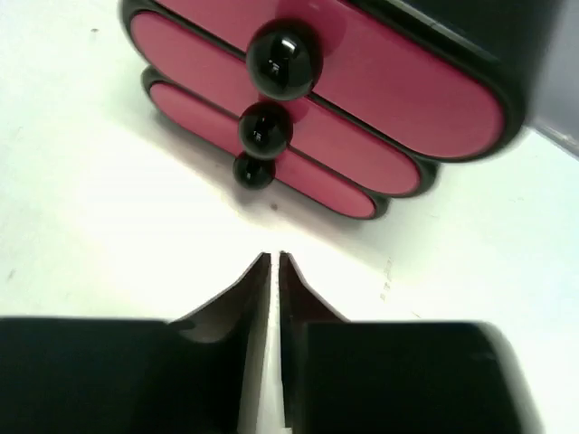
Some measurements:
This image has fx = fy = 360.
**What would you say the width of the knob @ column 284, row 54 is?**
The estimated width of the knob @ column 284, row 54 is 1.1 inches.

